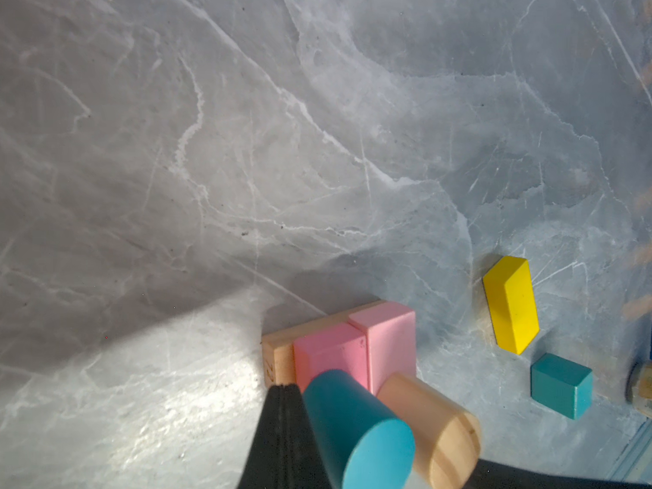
From the camera's viewpoint, the farther of the blue cylinder at (355,434) and the spot at (241,409) is the spot at (241,409).
The distance between the lens and the spot at (336,49) is 0.14 m.
The spot at (390,467) appears at a camera distance of 0.10 m.
In terms of distance to the camera, between the spot at (628,427) and the spot at (70,349) the larger belongs to the spot at (628,427).
Measured from the camera, the spot at (114,208) is 0.09 m away.
The spot at (437,426) appears at a camera distance of 0.12 m.
As the crow flies, the spot at (114,208) to the blue cylinder at (355,434) is 0.11 m.
Measured point to point, the spot at (437,426) and the spot at (241,409) are 0.08 m apart.
